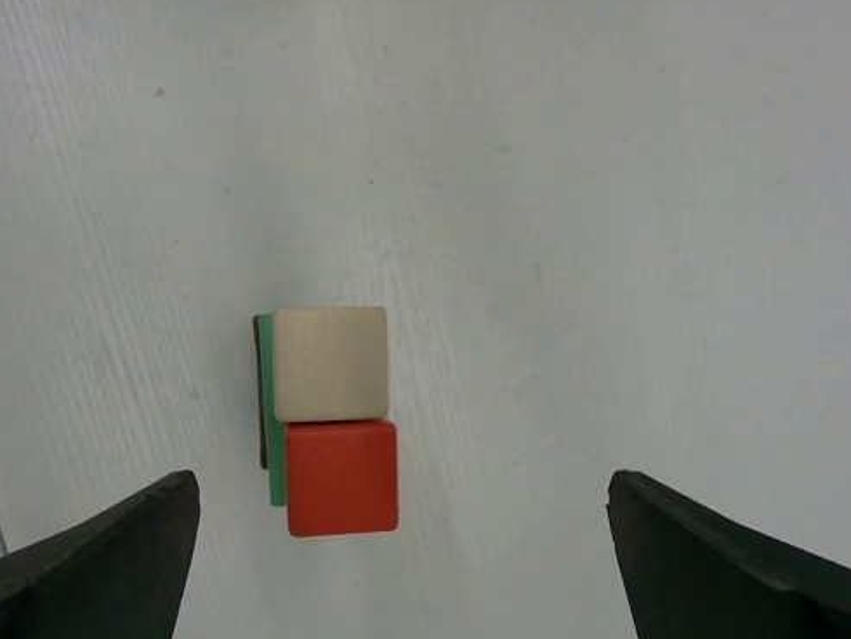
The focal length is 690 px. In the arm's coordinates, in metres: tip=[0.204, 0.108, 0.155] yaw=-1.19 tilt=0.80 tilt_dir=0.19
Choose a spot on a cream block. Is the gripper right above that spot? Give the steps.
Cream block: at (329, 362)
Going straight down, the gripper lands at: (394, 454)
Offset right in the image ≈ -0.014 m
Offset up in the image ≈ 0.023 m
Image right, in the arm's axes = (cos(yaw), sin(yaw)) = (cos(-1.19), sin(-1.19)) = (0.372, -0.928)
Image up, in the arm's axes = (-sin(yaw), cos(yaw)) = (0.928, 0.372)
Move = offset right × image right + offset up × image up = -0.014 × (0.372, -0.928) + 0.023 × (0.928, 0.372) = (0.016, 0.022) m
Target = tip + move = (0.204, 0.108) + (0.016, 0.022) = (0.220, 0.130) m
Distance to move = √(0.016² + 0.022²) = 0.027 m
Lined up (within 0.02 m)? 0.027 ≥ 0.02, so no
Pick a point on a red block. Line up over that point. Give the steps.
Red block: at (344, 476)
Going straight down, the gripper lands at: (394, 454)
Offset right in the image ≈ -0.012 m
Offset up in the image ≈ -0.005 m
Image right, in the arm's axes = (cos(yaw), sin(yaw)) = (cos(-1.19), sin(-1.19)) = (0.372, -0.928)
Image up, in the arm's axes = (-sin(yaw), cos(yaw)) = (0.928, 0.372)
Move = offset right × image right + offset up × image up = -0.012 × (0.372, -0.928) + (-0.005) × (0.928, 0.372) = (-0.009, 0.009) m
Target = tip + move = (0.204, 0.108) + (-0.009, 0.009) = (0.195, 0.117) m
Distance to move = √((-0.009)² + 0.009²) = 0.013 m
Already lined up (within 0.02 m)? 0.013 < 0.02, so yes
